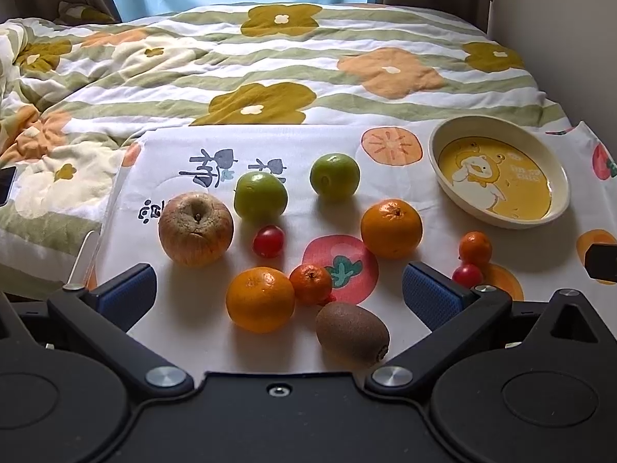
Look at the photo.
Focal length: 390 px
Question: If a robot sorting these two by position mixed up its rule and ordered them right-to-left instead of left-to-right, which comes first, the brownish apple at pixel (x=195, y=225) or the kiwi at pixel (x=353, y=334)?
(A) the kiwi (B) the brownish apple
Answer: A

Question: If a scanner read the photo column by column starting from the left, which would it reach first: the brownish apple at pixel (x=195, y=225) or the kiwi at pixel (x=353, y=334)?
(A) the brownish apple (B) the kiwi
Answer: A

